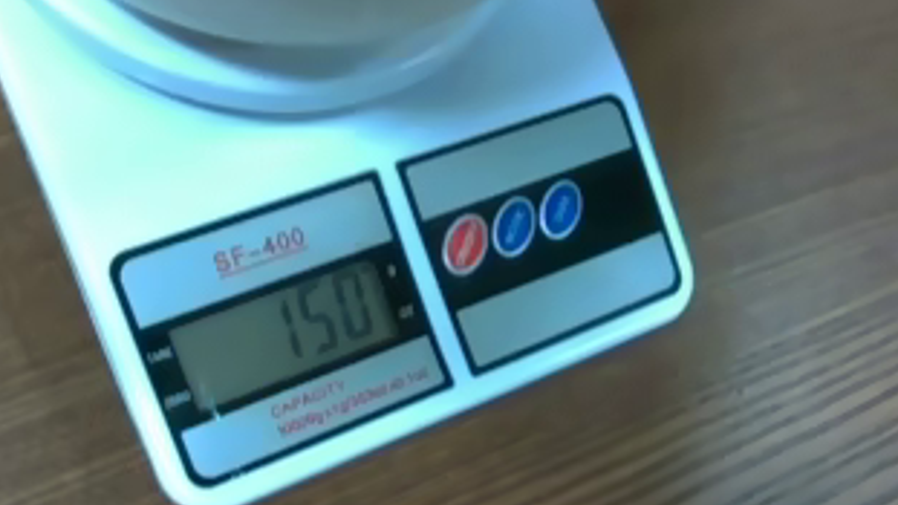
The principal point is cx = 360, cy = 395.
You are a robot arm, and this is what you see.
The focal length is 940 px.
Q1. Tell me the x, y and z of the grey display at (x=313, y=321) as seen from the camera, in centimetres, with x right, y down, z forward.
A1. (-1.1, -1.7, 21.9)

